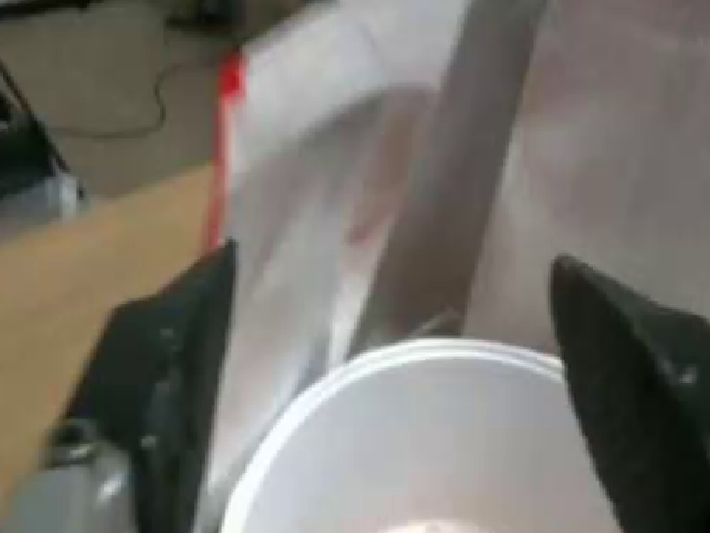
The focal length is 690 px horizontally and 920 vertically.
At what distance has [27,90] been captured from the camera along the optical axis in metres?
2.384

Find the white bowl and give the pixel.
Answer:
(411, 502)

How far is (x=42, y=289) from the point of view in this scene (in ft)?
1.791

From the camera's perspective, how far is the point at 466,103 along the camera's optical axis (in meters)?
0.316

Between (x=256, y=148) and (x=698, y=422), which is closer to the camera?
(x=698, y=422)

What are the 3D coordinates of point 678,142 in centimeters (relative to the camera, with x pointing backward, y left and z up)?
(-33.5, -15.6, 4.5)

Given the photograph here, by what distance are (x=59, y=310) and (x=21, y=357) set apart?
0.152 ft

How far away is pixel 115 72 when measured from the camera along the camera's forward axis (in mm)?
2534

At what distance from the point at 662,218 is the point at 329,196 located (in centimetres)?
17.6

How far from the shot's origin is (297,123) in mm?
240

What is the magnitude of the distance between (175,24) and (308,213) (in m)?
2.766

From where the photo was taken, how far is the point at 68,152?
2.193 meters

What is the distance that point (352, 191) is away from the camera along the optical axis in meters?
0.285

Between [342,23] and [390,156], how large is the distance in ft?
0.161

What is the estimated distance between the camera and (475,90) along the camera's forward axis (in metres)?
0.319

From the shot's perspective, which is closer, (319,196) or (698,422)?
(698,422)

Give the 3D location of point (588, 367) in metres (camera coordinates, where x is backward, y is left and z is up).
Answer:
(-0.117, -0.040, -0.013)

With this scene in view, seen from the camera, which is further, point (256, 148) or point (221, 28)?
point (221, 28)
